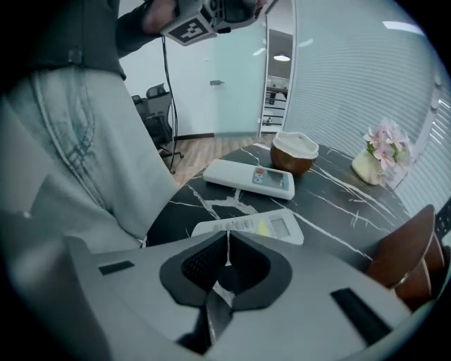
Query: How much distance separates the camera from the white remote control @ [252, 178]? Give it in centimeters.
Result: 18.0 cm
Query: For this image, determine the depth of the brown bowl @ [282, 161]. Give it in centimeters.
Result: 19.0 cm
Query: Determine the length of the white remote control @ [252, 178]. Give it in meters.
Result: 0.162 m
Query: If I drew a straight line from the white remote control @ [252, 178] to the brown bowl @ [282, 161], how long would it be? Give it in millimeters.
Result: 73 mm
